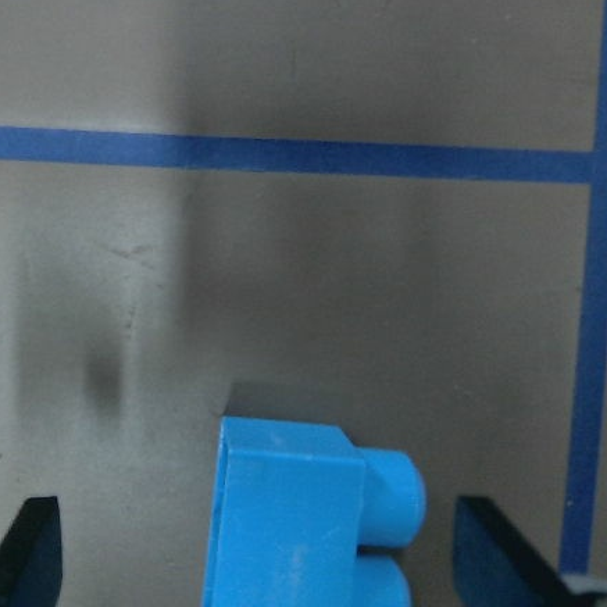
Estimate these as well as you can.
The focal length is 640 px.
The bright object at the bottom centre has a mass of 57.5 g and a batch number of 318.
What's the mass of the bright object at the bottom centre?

57.5 g

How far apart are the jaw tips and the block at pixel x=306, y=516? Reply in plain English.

It's 20 mm.

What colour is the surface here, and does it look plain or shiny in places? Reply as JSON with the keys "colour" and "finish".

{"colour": "grey", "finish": "shiny in places"}

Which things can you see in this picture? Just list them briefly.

blue toy block, blue lines, dark gripper tips

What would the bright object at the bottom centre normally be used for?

snapping together to build things

